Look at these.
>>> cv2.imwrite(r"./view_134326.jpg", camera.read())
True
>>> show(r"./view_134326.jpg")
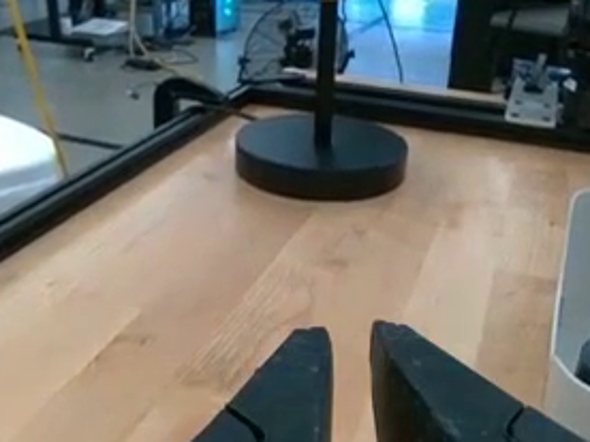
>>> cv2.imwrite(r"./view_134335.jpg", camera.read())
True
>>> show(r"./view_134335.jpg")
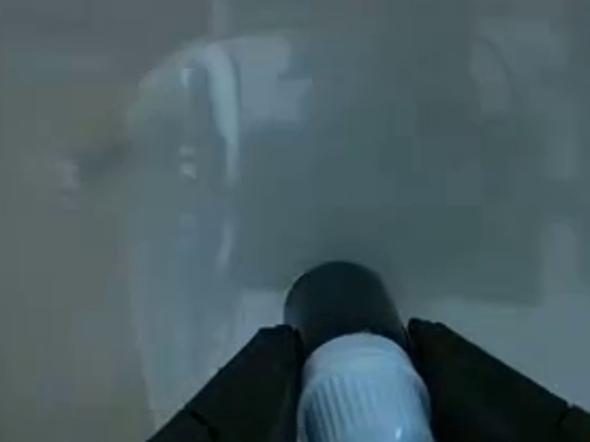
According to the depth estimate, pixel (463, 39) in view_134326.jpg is 113.0cm from the camera.
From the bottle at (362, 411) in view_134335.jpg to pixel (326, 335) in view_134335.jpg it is 1.9cm.
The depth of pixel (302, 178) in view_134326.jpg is 56.5cm.
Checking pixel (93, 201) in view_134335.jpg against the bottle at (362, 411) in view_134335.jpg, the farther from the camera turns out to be pixel (93, 201) in view_134335.jpg.
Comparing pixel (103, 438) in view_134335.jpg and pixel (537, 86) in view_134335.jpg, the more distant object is pixel (103, 438) in view_134335.jpg.
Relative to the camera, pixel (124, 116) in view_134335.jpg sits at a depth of 11.9cm.
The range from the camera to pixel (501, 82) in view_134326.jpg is 104.2cm.
